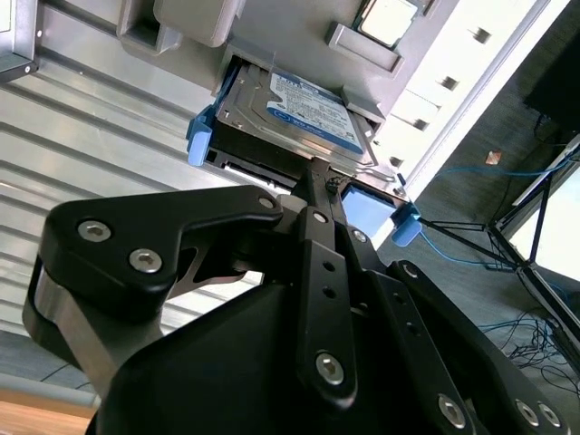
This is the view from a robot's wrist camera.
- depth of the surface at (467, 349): 93 millimetres
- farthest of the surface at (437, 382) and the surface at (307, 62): the surface at (307, 62)
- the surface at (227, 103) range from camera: 169 millimetres
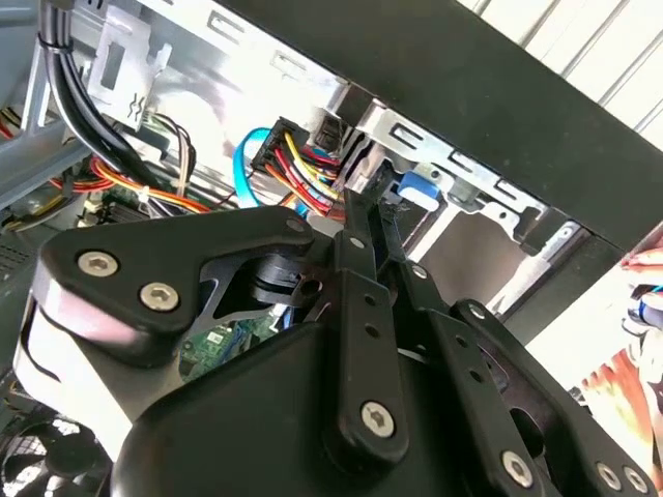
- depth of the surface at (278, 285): 112 millimetres
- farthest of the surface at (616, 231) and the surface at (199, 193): the surface at (199, 193)
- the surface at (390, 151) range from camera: 172 millimetres
